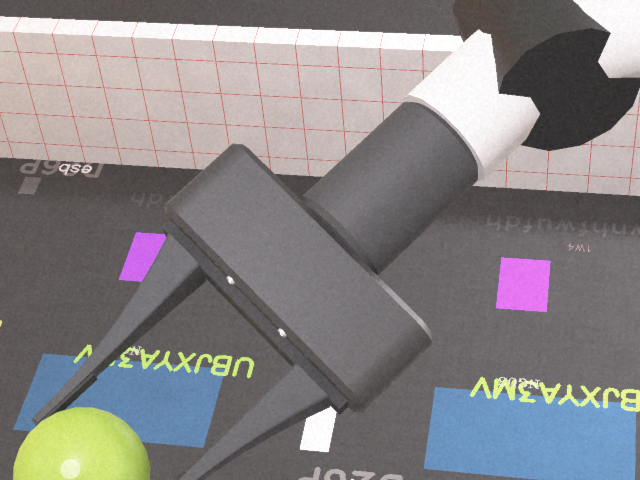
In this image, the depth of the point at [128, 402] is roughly 1.050 m.
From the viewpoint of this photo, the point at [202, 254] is 0.645 m away.
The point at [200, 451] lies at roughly 1.013 m from the camera.
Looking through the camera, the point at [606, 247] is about 1.127 m away.
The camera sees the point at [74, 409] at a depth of 0.620 m.
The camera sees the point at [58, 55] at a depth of 1.164 m.
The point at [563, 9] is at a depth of 0.640 m.
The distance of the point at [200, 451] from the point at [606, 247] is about 0.368 m.
